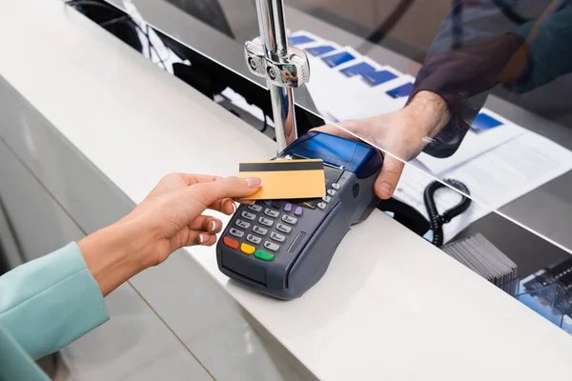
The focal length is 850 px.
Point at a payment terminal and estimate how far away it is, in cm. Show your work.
Position in the image: (298, 223)
Edges: (241, 282), (371, 147)
Size in pixels = sqrt((371 - 241)**2 + (282 - 147)**2) = 187 px
True size ~ 18.4 cm
Depth = focal length * true size / size in pixels = 850 * 18.4 / 187 = 83.6 cm
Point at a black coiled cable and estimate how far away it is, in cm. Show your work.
Position in the image: (448, 214)
Edges: (433, 244), (453, 180)
Size in pixels = sqrt((453 - 433)**2 + (244 - 180)**2) = 67 px
True size ~ 7.6 cm
Depth = focal length * true size / size in pixels = 850 * 7.6 / 67 = 96.4 cm
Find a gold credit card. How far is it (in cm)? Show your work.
Position in the image: (286, 178)
Edges: (238, 175), (325, 181)
Size in pixels = sqrt((325 - 238)**2 + (181 - 175)**2) = 87 px
True size ~ 8.8 cm
Depth = focal length * true size / size in pixels = 850 * 8.8 / 87 = 86.0 cm
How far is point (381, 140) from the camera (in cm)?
89.8
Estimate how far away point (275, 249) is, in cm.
80.6
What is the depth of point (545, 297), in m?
0.859
